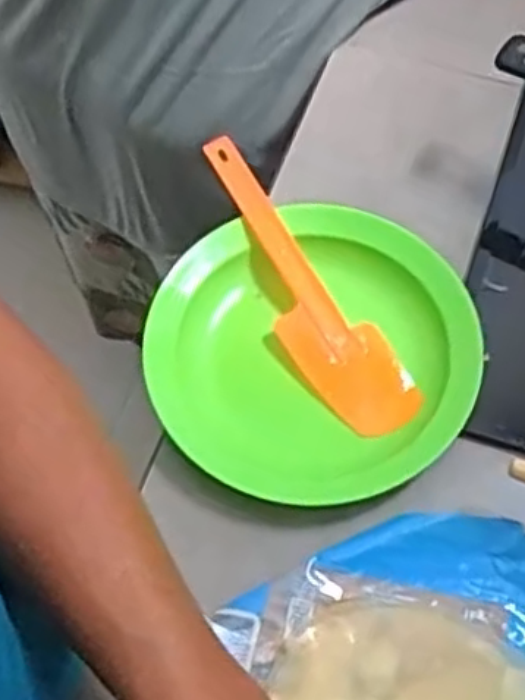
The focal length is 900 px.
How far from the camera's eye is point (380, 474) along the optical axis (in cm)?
51.9

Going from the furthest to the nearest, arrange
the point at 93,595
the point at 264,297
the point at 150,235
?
the point at 150,235 → the point at 264,297 → the point at 93,595

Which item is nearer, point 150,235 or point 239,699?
point 239,699

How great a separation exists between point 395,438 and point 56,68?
0.430m

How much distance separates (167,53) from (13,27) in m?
0.131

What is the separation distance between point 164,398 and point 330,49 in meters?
0.337

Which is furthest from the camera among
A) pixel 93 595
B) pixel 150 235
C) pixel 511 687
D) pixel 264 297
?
pixel 150 235

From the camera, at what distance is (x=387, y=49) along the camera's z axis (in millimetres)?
714

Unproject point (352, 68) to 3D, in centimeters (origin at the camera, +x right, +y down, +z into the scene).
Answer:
(7.3, -22.4, 72.1)

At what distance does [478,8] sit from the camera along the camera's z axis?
0.711 metres

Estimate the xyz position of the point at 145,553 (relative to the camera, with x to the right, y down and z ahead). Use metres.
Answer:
(-0.050, 0.090, 0.396)

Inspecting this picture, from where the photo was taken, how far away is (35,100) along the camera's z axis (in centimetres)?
80.0

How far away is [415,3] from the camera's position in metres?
0.715

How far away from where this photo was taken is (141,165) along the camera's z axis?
0.796 m

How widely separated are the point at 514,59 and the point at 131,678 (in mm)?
426

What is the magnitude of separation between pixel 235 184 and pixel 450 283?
15.7 cm

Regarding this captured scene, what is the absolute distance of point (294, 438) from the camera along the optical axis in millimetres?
554

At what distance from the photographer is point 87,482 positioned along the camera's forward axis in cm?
39.3

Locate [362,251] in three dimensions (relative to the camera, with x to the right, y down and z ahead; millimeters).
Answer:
(67, -64, 592)

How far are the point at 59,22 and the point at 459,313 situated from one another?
40.2 cm

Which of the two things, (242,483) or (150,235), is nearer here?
(242,483)

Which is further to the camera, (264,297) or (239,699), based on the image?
(264,297)

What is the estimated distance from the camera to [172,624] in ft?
1.241
